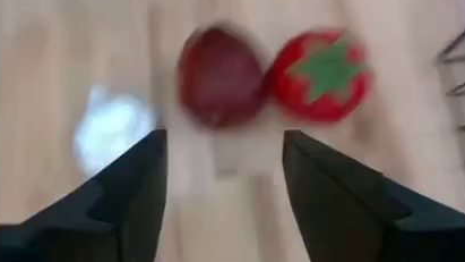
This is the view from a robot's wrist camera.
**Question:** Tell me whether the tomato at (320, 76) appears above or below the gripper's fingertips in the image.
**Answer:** above

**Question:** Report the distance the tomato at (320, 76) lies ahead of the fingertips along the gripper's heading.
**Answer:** 129 mm

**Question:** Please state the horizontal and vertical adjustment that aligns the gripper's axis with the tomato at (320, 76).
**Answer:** 67 mm right, then 22 mm down

